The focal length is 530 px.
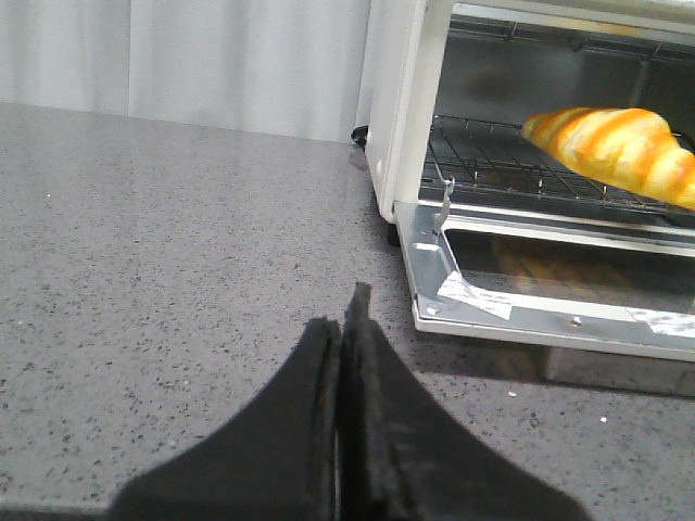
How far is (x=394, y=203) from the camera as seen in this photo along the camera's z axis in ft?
1.309

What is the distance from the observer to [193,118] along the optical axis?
2.469 ft

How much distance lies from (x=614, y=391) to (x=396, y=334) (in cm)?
11.8

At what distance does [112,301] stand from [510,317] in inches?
8.62

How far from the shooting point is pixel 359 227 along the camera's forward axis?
0.464 m

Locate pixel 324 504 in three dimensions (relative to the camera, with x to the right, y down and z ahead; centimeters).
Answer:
(-0.3, 3.1, 6.2)

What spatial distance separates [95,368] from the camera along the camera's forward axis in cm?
24.9

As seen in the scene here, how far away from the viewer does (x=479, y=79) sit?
59.0 cm

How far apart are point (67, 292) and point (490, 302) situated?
0.236m

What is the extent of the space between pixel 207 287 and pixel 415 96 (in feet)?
0.618

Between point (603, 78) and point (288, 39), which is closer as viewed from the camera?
point (603, 78)

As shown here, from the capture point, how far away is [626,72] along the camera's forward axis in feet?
1.918

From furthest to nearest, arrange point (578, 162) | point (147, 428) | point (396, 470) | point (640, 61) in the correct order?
point (640, 61) > point (578, 162) > point (147, 428) > point (396, 470)

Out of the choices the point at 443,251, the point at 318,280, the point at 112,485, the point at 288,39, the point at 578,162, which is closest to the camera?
the point at 112,485

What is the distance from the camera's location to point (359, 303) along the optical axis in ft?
0.422

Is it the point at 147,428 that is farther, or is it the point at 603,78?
the point at 603,78

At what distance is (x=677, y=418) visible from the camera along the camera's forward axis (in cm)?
26.9

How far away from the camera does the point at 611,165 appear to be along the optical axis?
0.370 metres

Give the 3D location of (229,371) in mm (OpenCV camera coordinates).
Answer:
(-57, 65, 258)

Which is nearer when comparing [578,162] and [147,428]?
[147,428]

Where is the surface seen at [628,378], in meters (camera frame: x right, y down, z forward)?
(0.147, 0.075, 0.282)

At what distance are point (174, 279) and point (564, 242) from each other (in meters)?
0.270

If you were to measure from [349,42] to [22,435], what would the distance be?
0.629 m
